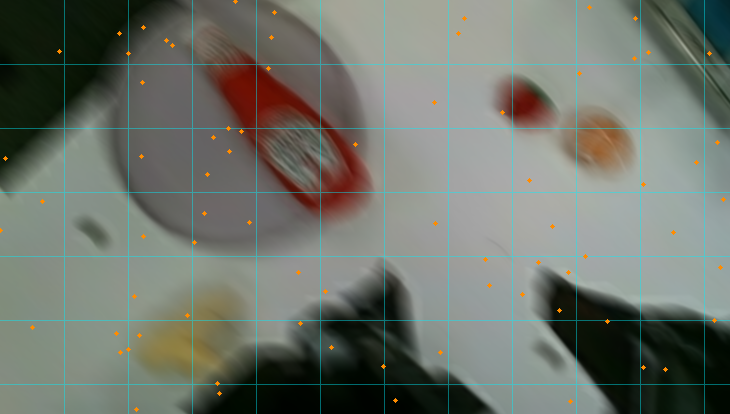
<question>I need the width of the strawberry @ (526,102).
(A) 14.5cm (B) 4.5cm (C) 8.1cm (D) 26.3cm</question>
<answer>(B) 4.5cm</answer>
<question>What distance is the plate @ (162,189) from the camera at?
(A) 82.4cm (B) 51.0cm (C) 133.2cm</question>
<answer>(B) 51.0cm</answer>
